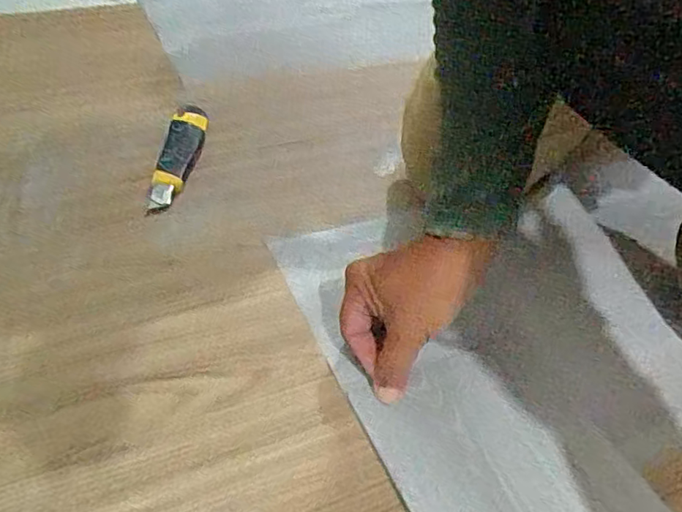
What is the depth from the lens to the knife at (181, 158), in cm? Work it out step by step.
Edge pixels: (195, 105), (158, 212)
Actual size across the view ≈ 11.8 cm
Size in pixels = √((195 − 158)² + (212 − 105)²) = 113 px
Focal length ≈ 590 px
Distance = focal length × actual size ÷ size in pixels = 590 × 11.8 ÷ 113 = 61.6 cm
